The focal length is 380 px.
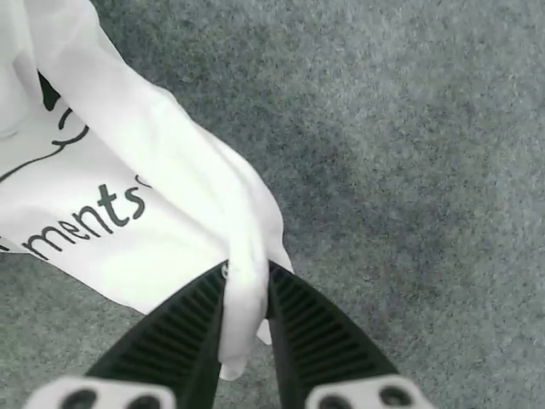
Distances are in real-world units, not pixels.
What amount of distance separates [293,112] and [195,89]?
58 millimetres

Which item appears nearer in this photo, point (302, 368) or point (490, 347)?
point (302, 368)

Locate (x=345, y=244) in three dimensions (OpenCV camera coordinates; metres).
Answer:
(0.042, 0.026, 0.250)

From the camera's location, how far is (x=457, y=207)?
0.26 metres

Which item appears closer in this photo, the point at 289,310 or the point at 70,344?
the point at 289,310

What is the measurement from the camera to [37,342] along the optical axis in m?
0.22

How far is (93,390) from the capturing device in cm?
7.1

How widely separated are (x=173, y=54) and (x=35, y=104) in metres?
0.08

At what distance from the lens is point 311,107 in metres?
0.23

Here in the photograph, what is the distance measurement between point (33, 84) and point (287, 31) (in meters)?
0.14

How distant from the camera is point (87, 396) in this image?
71 mm

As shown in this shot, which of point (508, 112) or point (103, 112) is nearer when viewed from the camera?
point (103, 112)

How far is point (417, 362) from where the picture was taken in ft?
0.90

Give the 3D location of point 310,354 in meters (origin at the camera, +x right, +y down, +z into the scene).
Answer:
(0.007, 0.034, 0.089)

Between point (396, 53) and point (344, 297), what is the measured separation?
6.28 inches

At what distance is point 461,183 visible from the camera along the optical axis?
0.26 metres

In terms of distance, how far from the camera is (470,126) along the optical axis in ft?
0.84

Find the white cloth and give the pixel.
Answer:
(128,195)
